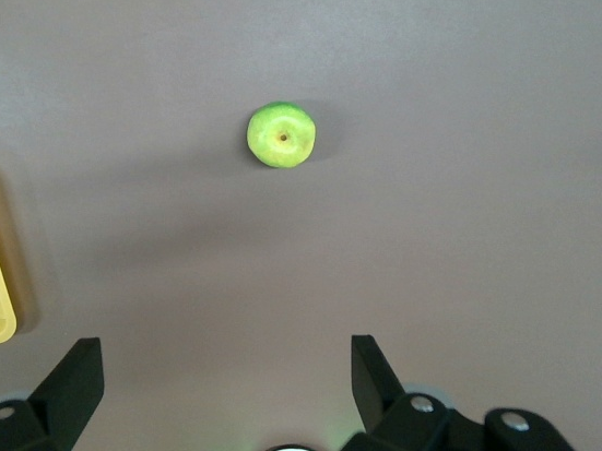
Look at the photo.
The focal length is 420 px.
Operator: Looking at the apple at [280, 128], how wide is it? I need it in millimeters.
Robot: 79
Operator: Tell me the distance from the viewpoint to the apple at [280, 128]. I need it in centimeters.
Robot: 48.9
